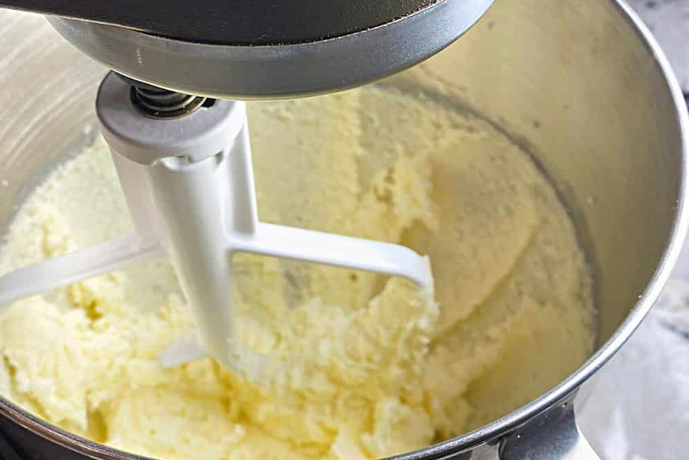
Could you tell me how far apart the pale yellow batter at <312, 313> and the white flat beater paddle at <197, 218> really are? 11.8 cm
